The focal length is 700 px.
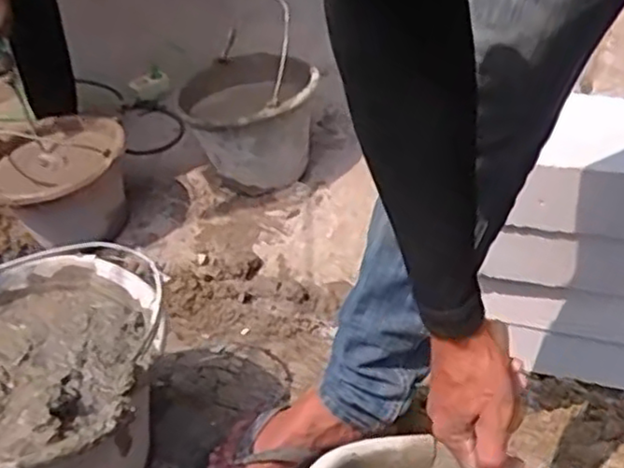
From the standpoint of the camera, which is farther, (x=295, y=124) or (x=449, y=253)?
(x=295, y=124)

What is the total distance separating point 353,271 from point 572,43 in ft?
2.489

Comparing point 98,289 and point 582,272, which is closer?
point 98,289

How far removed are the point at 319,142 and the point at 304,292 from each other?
0.468 meters

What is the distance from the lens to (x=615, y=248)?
0.877 metres

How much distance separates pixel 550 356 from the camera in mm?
1011

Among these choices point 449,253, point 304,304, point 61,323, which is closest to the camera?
point 449,253

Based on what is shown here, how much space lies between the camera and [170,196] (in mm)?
1472

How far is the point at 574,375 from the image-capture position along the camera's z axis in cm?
102.5

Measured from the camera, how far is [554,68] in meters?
0.551

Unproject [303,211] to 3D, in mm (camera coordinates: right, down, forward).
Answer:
(-15, -41, 1378)

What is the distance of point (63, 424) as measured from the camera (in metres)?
0.652

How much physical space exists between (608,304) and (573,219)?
6.28 inches

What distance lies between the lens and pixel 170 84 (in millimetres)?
1745

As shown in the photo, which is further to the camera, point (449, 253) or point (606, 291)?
point (606, 291)

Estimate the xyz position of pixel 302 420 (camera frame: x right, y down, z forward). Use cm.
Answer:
(-1.0, 20.9, 76.9)

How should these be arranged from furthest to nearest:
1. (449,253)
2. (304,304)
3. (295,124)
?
(295,124)
(304,304)
(449,253)

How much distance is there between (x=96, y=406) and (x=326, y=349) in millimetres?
423

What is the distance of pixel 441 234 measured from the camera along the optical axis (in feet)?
1.614

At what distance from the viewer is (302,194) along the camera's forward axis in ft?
4.640

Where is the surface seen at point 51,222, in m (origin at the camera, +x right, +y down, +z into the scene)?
(-0.456, -0.016, 1.276)

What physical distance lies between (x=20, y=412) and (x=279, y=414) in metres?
0.270

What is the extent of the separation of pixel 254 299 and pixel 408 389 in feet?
1.566
